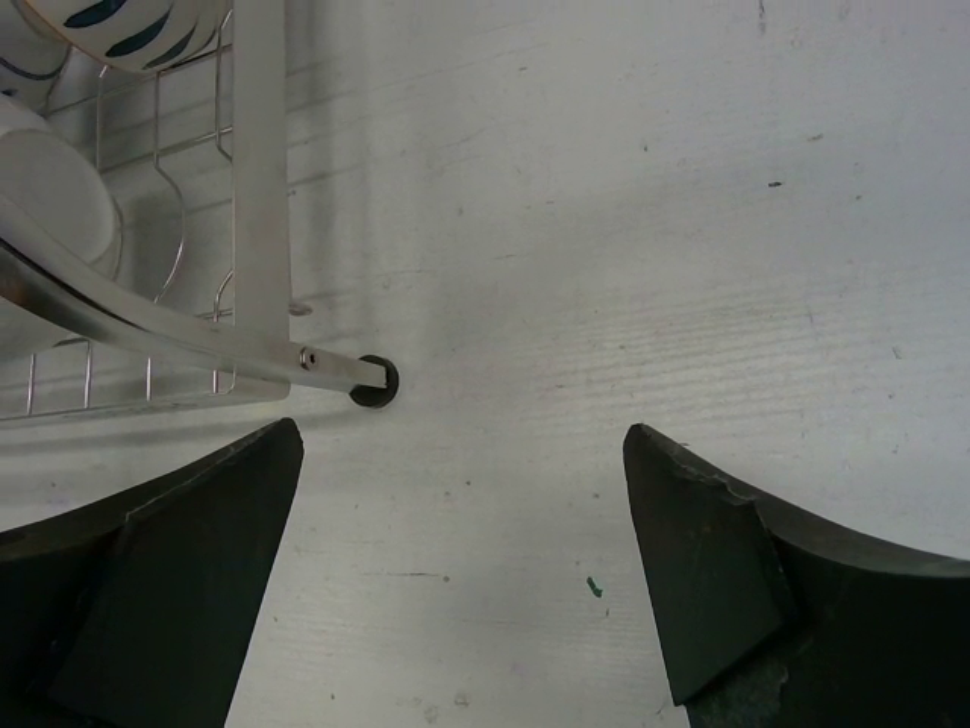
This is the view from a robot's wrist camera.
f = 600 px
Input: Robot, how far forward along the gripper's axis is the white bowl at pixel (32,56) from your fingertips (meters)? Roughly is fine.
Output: Roughly 0.22 m ahead of the tips.
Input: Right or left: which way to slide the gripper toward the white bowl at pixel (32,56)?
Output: Confirmed: left.
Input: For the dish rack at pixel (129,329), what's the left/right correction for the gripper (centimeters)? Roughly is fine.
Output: Roughly 8 cm to the left.
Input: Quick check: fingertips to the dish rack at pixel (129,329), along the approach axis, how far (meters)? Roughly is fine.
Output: 0.02 m along the approach axis.
